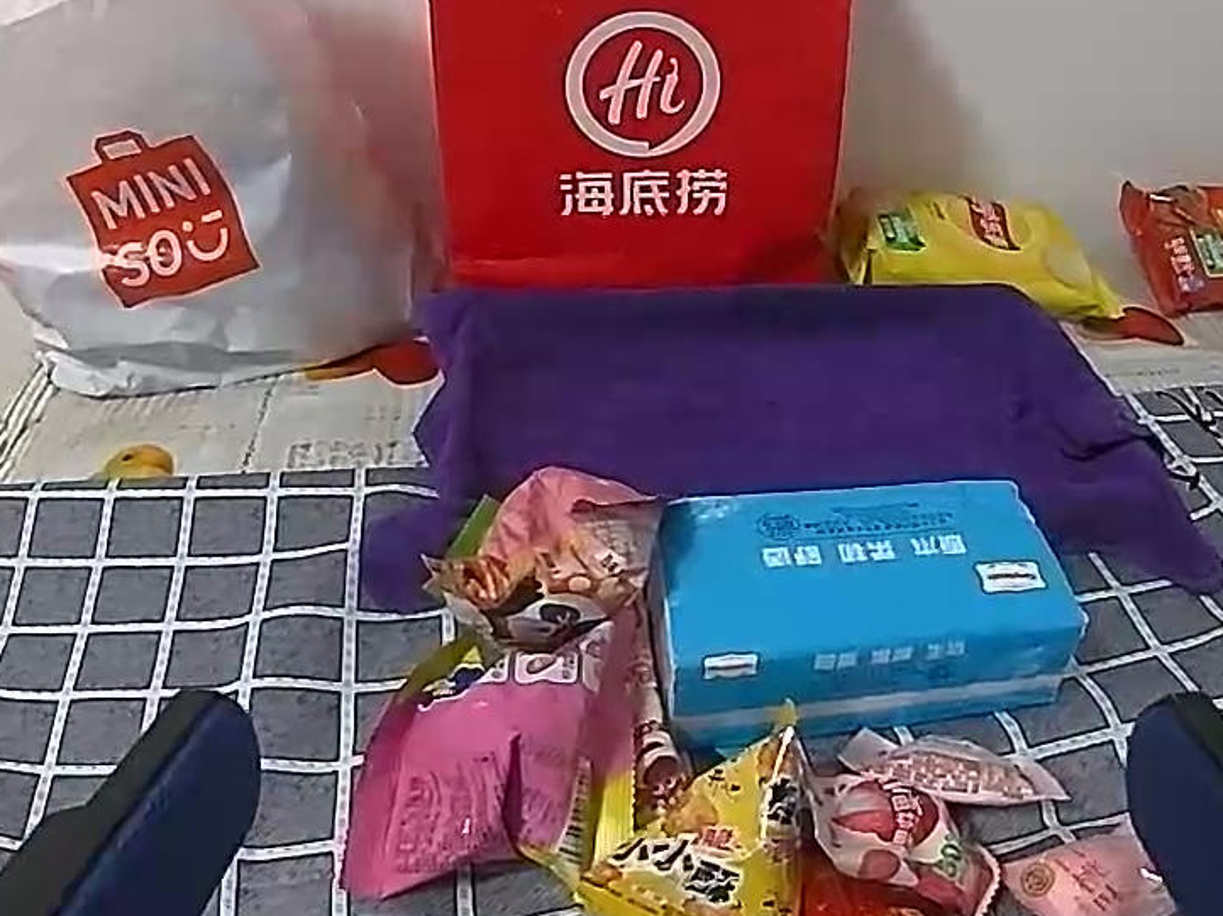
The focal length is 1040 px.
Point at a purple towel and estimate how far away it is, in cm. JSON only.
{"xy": [669, 391], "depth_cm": 56.7}
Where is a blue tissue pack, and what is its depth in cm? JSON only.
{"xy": [857, 605], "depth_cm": 36.1}
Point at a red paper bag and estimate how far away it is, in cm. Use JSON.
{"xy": [641, 33], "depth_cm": 53.5}
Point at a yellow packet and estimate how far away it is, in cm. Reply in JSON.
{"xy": [707, 881], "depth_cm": 28.6}
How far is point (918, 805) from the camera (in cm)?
30.9
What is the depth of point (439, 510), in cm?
41.6
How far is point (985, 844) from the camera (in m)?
0.340
